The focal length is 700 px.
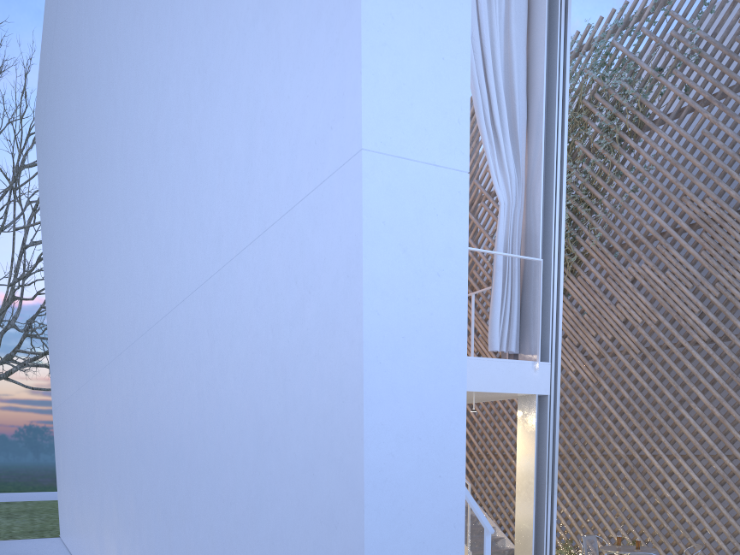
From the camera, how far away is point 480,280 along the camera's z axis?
6.84 meters

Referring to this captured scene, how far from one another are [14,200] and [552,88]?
10.2m

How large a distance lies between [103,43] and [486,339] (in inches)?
158

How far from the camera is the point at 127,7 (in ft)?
10.1

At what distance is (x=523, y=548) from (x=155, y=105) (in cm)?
256

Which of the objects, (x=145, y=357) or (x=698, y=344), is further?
(x=698, y=344)

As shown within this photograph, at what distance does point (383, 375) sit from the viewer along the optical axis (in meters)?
1.11

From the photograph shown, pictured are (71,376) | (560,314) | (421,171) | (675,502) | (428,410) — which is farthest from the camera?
(71,376)

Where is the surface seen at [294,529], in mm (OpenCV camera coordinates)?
(-149, 466, 1301)

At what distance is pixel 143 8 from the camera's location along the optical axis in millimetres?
2787

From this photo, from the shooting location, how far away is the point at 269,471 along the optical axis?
1453 millimetres

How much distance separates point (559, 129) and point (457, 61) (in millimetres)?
2833

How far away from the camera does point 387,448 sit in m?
1.09

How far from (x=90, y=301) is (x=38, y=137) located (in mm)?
4299

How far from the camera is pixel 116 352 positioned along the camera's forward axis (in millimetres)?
3408

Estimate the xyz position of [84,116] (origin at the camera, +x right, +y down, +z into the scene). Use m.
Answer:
(-1.53, -0.79, 4.38)

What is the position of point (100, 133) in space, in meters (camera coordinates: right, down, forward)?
(-1.26, -0.62, 3.79)

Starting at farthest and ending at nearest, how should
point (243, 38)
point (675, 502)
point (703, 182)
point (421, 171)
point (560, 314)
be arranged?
point (703, 182) > point (675, 502) > point (560, 314) > point (243, 38) > point (421, 171)

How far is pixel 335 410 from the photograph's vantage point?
118cm

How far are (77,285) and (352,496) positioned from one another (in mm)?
4308

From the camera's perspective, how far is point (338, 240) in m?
1.22

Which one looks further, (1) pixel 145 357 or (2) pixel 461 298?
(1) pixel 145 357
